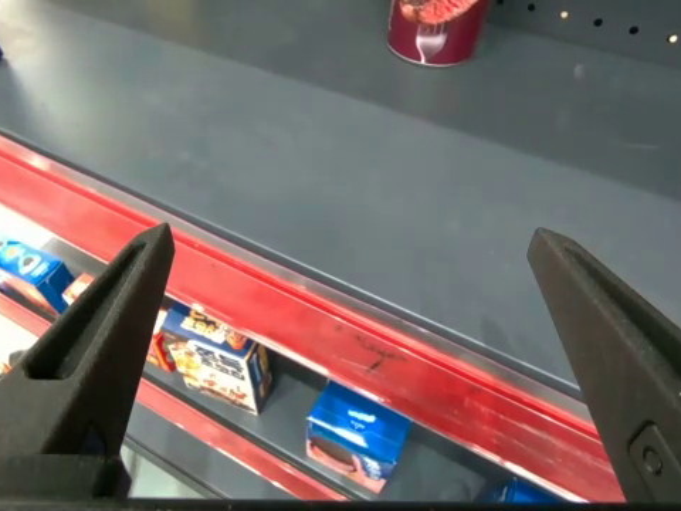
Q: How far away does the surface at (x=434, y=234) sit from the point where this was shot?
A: approx. 275mm
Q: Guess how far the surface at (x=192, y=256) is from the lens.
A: approx. 273mm
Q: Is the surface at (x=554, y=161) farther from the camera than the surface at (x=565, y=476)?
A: yep
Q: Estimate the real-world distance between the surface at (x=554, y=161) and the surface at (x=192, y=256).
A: approx. 250mm
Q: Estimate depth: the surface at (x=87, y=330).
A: approx. 86mm
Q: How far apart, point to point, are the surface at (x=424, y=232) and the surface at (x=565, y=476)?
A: approx. 152mm
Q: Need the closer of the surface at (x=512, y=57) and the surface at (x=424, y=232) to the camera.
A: the surface at (x=424, y=232)
